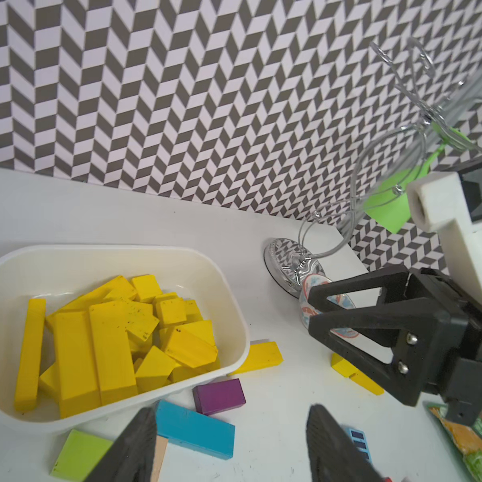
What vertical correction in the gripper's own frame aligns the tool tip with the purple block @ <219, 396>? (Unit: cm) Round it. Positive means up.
-19
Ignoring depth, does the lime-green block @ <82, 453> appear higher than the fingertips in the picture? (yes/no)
no
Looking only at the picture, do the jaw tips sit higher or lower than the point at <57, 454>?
higher
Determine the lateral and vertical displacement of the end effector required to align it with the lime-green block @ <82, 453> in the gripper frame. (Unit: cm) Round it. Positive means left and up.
[12, -16]
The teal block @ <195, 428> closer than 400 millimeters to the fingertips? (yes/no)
yes
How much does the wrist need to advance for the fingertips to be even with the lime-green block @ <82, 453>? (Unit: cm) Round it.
7
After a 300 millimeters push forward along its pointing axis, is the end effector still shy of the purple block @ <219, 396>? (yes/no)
no
